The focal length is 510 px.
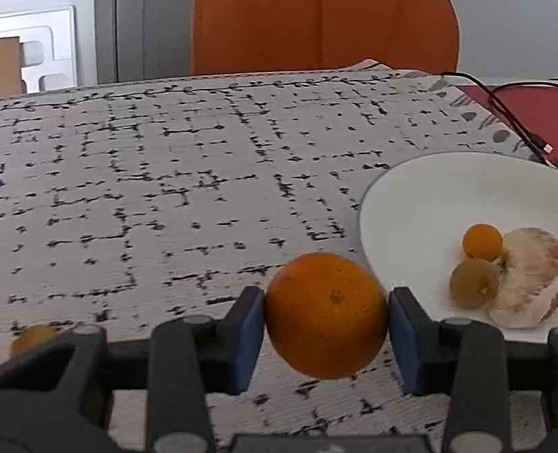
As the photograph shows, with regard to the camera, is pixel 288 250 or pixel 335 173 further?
pixel 335 173

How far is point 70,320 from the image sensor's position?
0.238 meters

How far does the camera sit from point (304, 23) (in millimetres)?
753

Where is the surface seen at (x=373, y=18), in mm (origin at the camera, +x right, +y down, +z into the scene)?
(154, -348, 788)

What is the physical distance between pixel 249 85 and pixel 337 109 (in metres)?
0.099

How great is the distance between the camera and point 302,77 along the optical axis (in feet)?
1.699

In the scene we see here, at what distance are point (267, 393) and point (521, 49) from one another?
1053mm

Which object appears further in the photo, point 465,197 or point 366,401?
point 465,197

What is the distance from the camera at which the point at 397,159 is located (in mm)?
386

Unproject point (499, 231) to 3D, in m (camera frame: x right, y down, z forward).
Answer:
(0.131, 0.005, 0.282)

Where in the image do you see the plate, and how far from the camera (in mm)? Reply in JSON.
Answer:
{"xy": [402, 200], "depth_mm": 299}

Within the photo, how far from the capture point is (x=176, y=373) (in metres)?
0.083

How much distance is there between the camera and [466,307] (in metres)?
0.257

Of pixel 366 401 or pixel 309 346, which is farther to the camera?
pixel 366 401

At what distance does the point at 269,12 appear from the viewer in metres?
0.700

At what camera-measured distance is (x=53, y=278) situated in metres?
0.257

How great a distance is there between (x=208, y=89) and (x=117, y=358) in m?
0.411

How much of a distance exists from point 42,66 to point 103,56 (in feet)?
0.703
